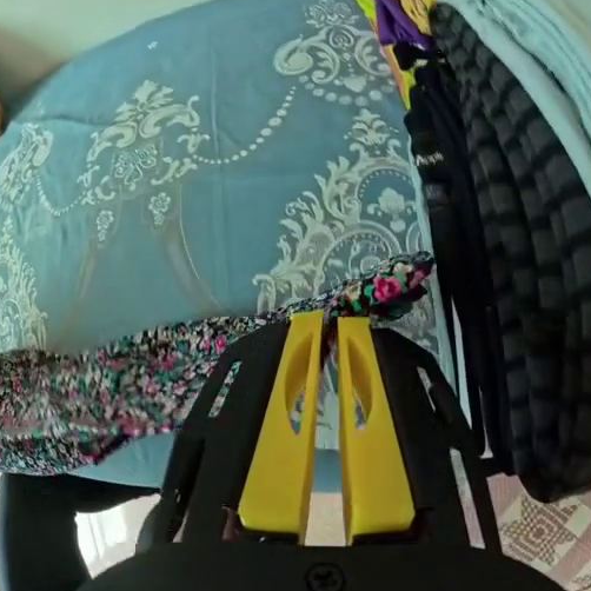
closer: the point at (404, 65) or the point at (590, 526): the point at (404, 65)
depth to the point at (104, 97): 53 cm
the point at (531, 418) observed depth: 15 cm
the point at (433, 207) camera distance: 24 cm
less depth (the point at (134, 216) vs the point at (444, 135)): the point at (444, 135)
